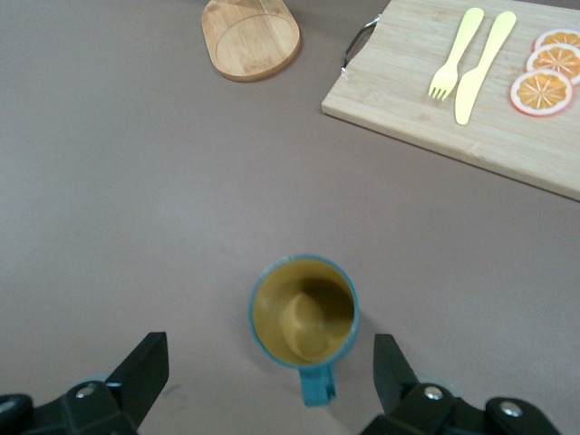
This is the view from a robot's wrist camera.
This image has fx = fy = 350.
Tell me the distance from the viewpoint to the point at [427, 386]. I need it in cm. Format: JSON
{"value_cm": 10.8}

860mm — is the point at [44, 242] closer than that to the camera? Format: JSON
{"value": true}

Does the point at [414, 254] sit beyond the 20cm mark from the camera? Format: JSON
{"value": true}

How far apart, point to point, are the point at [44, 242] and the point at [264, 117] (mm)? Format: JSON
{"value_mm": 332}

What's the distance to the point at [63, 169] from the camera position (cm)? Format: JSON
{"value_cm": 50.4}

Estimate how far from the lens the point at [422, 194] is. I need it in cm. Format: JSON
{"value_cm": 37.8}

